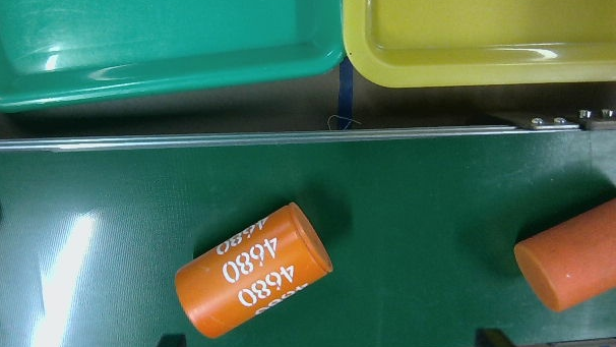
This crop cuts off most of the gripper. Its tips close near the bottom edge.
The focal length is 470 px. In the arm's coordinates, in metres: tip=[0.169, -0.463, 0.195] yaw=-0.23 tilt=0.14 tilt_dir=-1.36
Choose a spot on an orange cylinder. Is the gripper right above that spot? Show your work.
Orange cylinder: at (275, 257)
Going straight down, the gripper lands at: (305, 247)
Offset right in the image ≈ -0.015 m
Offset up in the image ≈ -0.007 m
Image right, in the arm's axes = (cos(yaw), sin(yaw)) = (cos(-0.23), sin(-0.23)) = (0.974, -0.228)
Image up, in the arm's axes = (-sin(yaw), cos(yaw)) = (0.228, 0.974)
Move = offset right × image right + offset up × image up = -0.015 × (0.974, -0.228) + (-0.007) × (0.228, 0.974) = (-0.016, -0.003) m
New position = tip + move = (0.169, -0.463) + (-0.016, -0.003) = (0.153, -0.466) m
Distance to move = √((-0.016)² + (-0.003)²) = 0.016 m
Lined up (within 0.02 m)? 0.016 < 0.02, so yes
